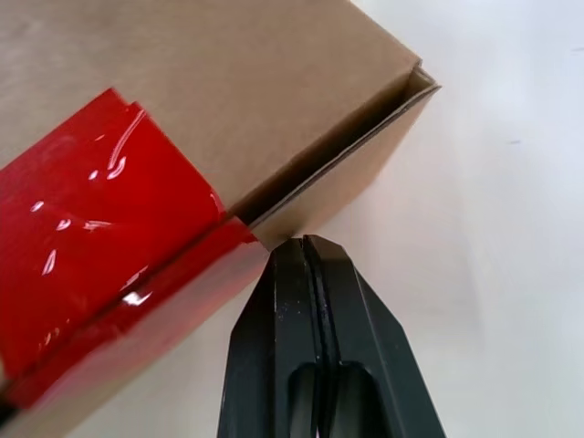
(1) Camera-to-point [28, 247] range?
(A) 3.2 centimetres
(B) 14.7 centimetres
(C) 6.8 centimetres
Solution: (C)
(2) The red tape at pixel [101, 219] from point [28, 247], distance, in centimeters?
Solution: 1.6 centimetres
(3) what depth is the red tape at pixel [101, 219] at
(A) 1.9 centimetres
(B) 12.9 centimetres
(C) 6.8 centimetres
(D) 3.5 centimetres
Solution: (C)
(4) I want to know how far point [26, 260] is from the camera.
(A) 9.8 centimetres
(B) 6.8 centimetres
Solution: (B)
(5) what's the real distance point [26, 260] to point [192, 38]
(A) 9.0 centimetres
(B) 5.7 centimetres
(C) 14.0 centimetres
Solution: (B)
